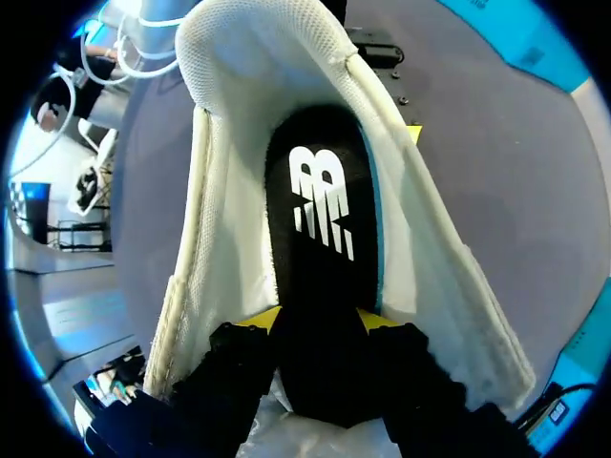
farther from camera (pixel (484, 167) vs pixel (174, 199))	pixel (174, 199)
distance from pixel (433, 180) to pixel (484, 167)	5.3 centimeters
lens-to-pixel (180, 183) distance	16.0 centimeters
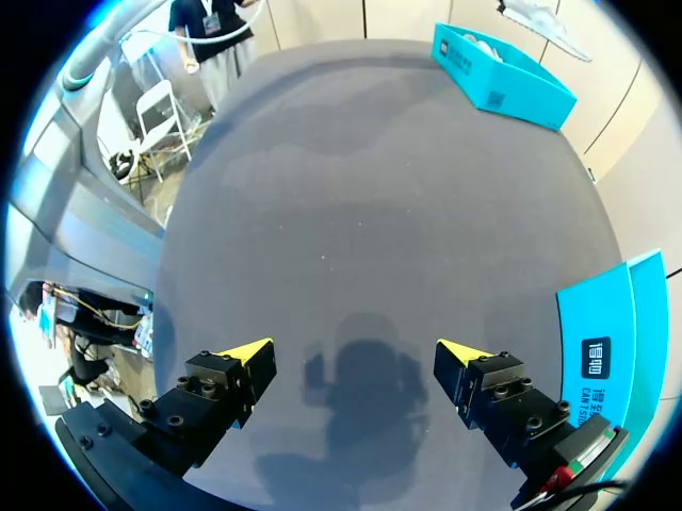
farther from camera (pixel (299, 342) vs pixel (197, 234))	pixel (197, 234)
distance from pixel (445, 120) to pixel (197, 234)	48.8 centimeters
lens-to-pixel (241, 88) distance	45.2 centimeters
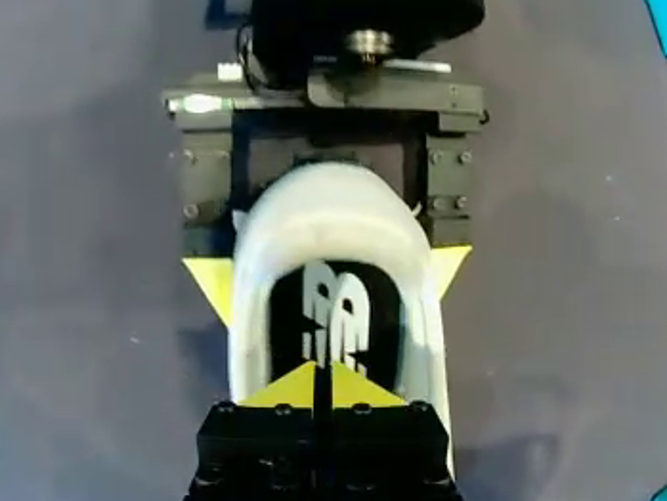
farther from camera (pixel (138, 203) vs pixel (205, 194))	pixel (138, 203)
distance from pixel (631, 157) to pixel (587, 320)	11.5 centimeters
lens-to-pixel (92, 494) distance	21.3 centimeters
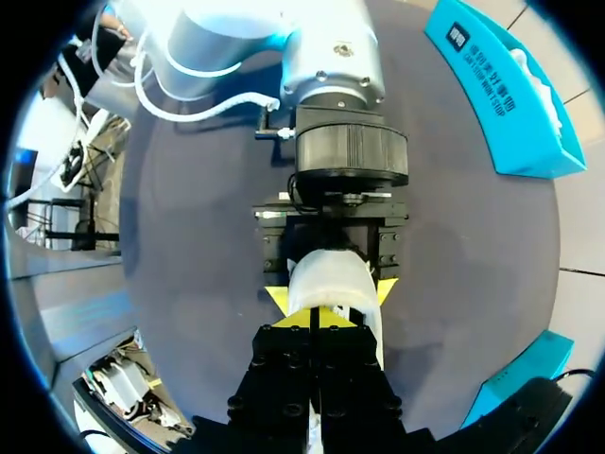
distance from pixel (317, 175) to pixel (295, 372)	8.6 centimeters
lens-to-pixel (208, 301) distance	21.8 centimeters
